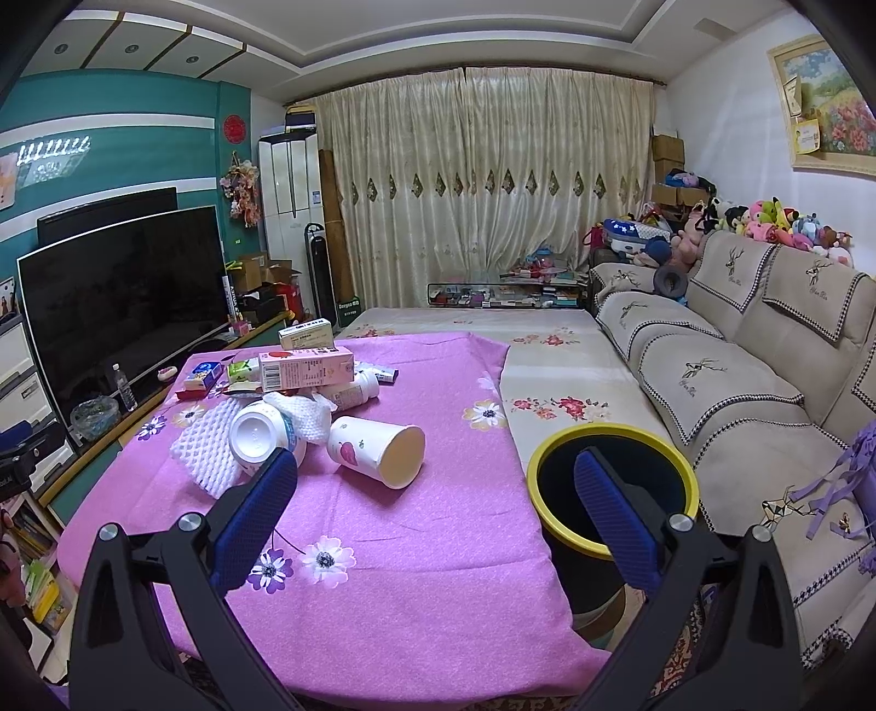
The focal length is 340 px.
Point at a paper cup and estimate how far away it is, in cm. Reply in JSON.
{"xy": [387, 453], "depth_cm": 29.0}
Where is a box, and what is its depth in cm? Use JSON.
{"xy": [311, 366], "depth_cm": 38.7}
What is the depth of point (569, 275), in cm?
247.3
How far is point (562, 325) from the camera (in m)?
2.12
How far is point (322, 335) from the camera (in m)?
0.44
